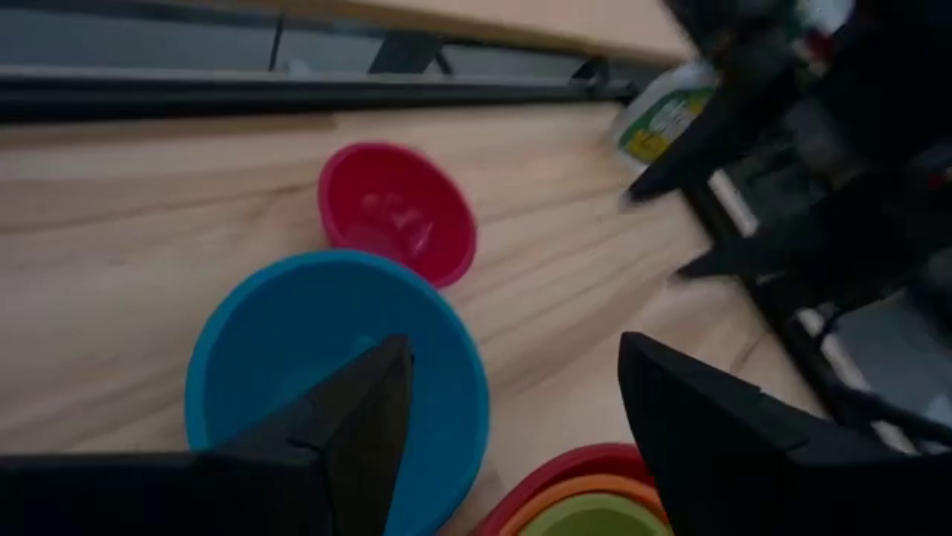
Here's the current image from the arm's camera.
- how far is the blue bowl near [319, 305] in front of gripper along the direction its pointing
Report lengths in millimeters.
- Roughly 156 mm
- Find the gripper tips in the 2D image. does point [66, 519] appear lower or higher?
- Lower
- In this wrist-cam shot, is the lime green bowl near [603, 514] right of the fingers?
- Yep
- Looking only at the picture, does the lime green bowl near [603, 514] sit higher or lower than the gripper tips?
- Lower
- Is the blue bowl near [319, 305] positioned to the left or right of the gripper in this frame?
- Left
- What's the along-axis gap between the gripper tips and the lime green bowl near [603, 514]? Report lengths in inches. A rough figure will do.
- Roughly 4 in
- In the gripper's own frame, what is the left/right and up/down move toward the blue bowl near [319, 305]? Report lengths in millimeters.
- Left: 103 mm, down: 57 mm
